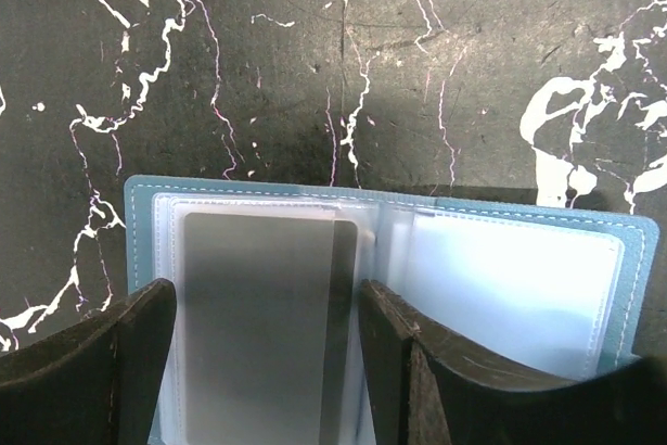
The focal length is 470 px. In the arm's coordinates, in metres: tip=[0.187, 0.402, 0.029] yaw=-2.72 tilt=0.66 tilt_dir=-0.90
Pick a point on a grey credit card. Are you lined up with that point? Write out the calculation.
Grey credit card: pixel (266, 287)
Going straight down, the gripper lands at: (265, 286)
Offset right in the picture: about 0.000 m
Offset up in the picture: about 0.000 m
Picture right, in the arm's axes = (cos(yaw), sin(yaw)) = (cos(-2.72), sin(-2.72)) = (-0.912, -0.409)
Picture up, in the arm's axes = (-sin(yaw), cos(yaw)) = (0.409, -0.912)
Move = offset right * picture right + offset up * picture up = 0.000 * (-0.912, -0.409) + 0.000 * (0.409, -0.912) = (0.000, 0.000) m
Goal = tip + move = (0.187, 0.402) + (0.000, 0.000) = (0.187, 0.402) m
Length of the move = sqrt(0.000^2 + 0.000^2) = 0.000 m
Lined up (within 0.02 m)? 0.000 < 0.02, so yes
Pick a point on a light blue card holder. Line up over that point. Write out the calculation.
Light blue card holder: pixel (525, 274)
Going straight down, the gripper lands at: (265, 286)
Offset right in the picture: about 0.077 m
Offset up in the picture: about 0.009 m
Picture right, in the arm's axes = (cos(yaw), sin(yaw)) = (cos(-2.72), sin(-2.72)) = (-0.912, -0.409)
Picture up, in the arm's axes = (-sin(yaw), cos(yaw)) = (0.409, -0.912)
Move = offset right * picture right + offset up * picture up = 0.077 * (-0.912, -0.409) + 0.009 * (0.409, -0.912) = (-0.067, -0.040) m
Goal = tip + move = (0.187, 0.402) + (-0.067, -0.040) = (0.120, 0.362) m
Length of the move = sqrt((-0.067)^2 + (-0.040)^2) = 0.078 m
Lined up before the move (within 0.02 m)? 0.078 >= 0.02, so no
